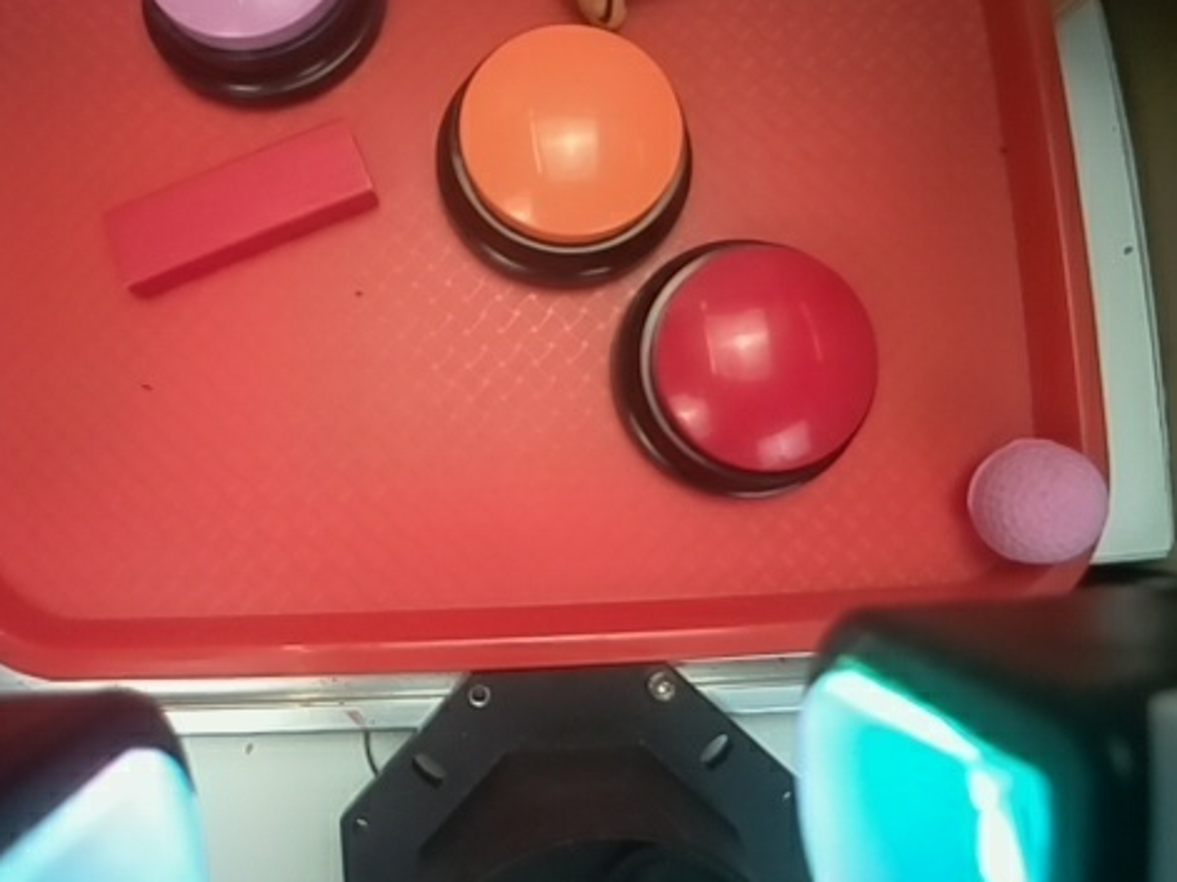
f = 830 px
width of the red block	1.3 inches
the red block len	3.7 inches
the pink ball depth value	10.1 inches
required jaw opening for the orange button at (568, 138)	3.1 inches
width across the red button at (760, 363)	3.1 inches
